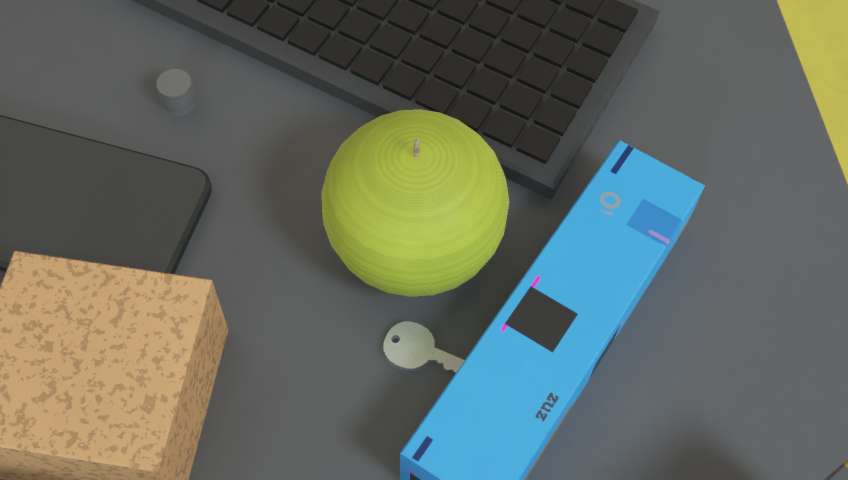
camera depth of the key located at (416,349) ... 48.8 cm
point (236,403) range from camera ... 47.7 cm
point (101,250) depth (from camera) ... 50.4 cm
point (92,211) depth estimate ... 51.4 cm
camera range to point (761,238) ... 52.4 cm
